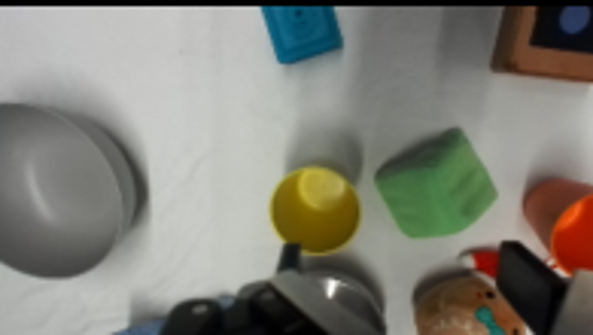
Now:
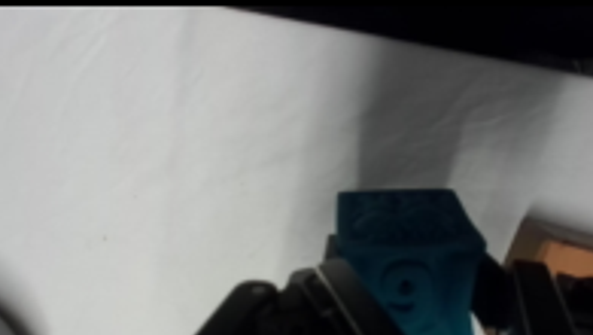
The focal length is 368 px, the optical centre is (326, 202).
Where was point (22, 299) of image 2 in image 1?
[121, 121]
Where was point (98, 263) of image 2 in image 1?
[179, 75]
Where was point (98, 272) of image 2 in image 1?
[179, 84]
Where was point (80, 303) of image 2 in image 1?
[167, 115]
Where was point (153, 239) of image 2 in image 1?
[220, 44]
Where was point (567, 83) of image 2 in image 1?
out of view
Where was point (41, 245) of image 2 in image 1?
[131, 68]
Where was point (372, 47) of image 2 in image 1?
out of view
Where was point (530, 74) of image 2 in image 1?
out of view
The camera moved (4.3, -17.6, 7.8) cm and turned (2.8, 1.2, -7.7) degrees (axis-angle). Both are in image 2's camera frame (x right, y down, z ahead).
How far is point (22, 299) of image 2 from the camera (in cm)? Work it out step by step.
Same point in image 1: (121, 121)
Lens distortion: small
Corrected for the turn = (121, 121) rotated by (-2.8, -1.2, 7.7) degrees = (125, 112)
Disparity in y = 112 - 299 = -187 px
Pixels from centre = 112 - 202 = -90 px
Depth = (focal length * move down - pixels from centre * move ahead) / disparity = (368 * (-17.6) - (-90) * 7.8) / (-187) = (-6476.8 - (-702)) / (-187) = -5774.8 / (-187) = 30.9 cm
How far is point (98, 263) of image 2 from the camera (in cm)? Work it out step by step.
Same point in image 1: (179, 75)
Lens distortion: small
Corrected for the turn = (179, 75) rotated by (-2.8, -1.2, 7.7) degrees = (190, 75)
Disparity in y = 75 - 263 = -188 px
Pixels from centre = 75 - 202 = -127 px
Depth = (focal length * move down - pixels from centre * move ahead) / disparity = (368 * (-17.6) - (-127) * 7.8) / (-188) = (-6476.8 - (-990.6)) / (-188) = -5486.2 / (-188) = 29.2 cm
